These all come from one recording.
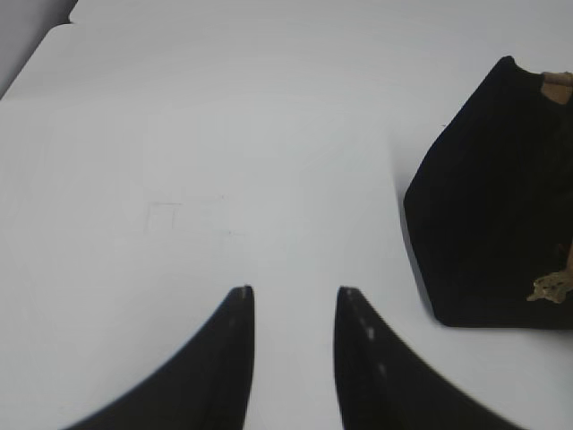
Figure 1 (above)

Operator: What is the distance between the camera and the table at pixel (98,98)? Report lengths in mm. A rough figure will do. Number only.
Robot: 611
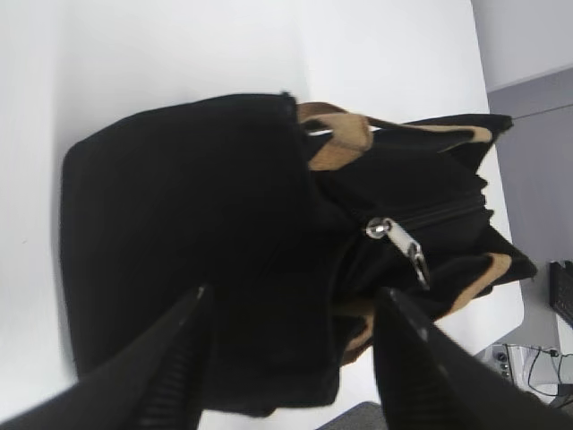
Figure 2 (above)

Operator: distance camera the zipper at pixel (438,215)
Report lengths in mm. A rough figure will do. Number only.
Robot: 235
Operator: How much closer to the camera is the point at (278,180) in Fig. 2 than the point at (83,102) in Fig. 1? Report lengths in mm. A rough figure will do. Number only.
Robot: 419
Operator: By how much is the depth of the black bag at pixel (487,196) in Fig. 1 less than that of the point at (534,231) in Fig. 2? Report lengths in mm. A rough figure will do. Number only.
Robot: 955
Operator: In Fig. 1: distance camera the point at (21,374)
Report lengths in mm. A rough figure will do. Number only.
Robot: 353
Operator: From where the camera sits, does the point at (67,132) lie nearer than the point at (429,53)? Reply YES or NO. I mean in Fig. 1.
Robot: YES
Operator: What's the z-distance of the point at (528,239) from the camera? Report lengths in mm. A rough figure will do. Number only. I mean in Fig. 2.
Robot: 1316
